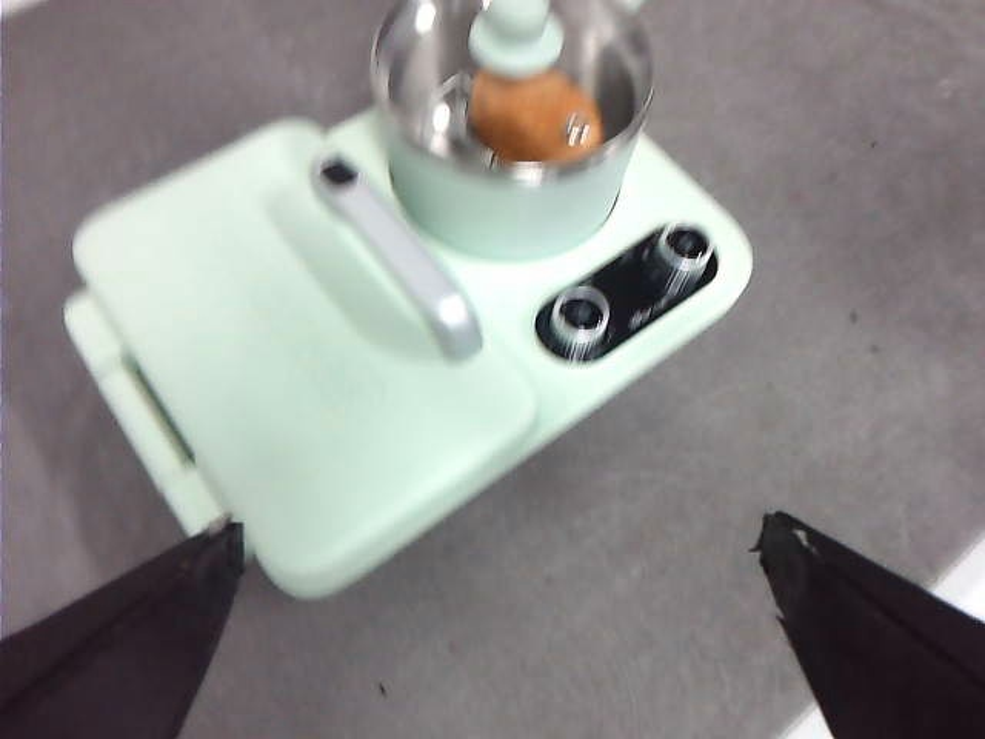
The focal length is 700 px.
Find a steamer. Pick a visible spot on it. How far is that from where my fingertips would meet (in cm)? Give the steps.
Where the fingertips would meet: at (509, 538), depth ≈ 12.3 cm
Steamer: at (500, 216), depth ≈ 39.0 cm
Forward = object depth - fingertip depth = 39.0 - 12.3 = 26.7 cm
Right of the fingertips ≈ -0.3 cm
Down from the fingertips ≈ -11.6 cm
Distance = √(forward² + right² + down²) = √(26.7² + (-0.3)² + (-11.6)²) = 29.1 cm
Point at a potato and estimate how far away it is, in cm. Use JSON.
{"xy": [531, 116], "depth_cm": 38.4}
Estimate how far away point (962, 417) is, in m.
0.47
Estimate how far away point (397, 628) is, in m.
0.41
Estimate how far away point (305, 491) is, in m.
0.35
